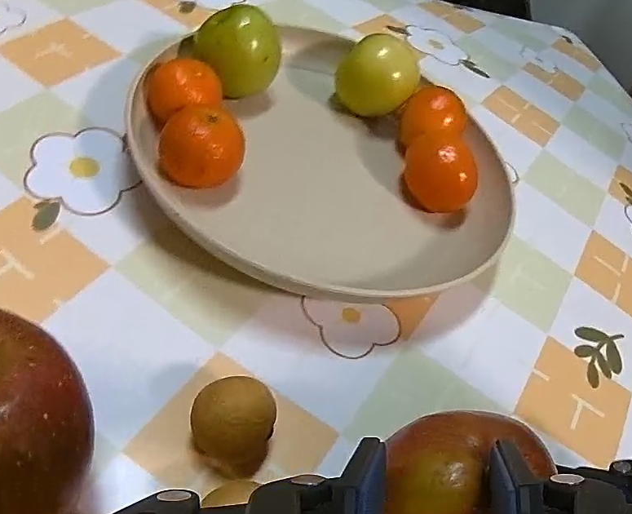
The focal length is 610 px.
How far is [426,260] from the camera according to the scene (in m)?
0.280

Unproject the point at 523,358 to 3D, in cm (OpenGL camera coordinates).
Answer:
(9.5, -4.6, -26.7)

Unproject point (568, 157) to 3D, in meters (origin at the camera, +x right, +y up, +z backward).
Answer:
(0.177, 0.073, -0.404)

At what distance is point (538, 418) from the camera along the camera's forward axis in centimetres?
24.6

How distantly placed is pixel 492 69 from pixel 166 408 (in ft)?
1.240

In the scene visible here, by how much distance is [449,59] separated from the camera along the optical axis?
445 millimetres

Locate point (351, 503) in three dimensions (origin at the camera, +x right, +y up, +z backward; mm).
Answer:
(6, -46, -107)

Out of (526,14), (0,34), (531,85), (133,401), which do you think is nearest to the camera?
(133,401)

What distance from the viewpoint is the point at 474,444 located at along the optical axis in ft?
0.501

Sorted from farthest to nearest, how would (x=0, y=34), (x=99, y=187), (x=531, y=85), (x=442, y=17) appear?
(x=442, y=17) > (x=531, y=85) > (x=0, y=34) > (x=99, y=187)

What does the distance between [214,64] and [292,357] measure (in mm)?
152

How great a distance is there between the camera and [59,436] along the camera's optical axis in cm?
13.9

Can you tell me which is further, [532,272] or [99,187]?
[532,272]

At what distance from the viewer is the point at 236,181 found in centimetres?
27.8

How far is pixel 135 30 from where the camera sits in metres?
0.343

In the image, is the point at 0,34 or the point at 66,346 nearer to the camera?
the point at 66,346

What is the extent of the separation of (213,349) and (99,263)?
58 mm

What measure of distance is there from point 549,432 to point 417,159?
145mm

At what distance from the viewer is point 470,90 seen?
41.9 centimetres

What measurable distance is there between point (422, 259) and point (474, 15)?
1.178 feet

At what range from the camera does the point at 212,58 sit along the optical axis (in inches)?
11.43

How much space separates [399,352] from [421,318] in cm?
2.3

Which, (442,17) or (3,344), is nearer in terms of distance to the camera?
(3,344)
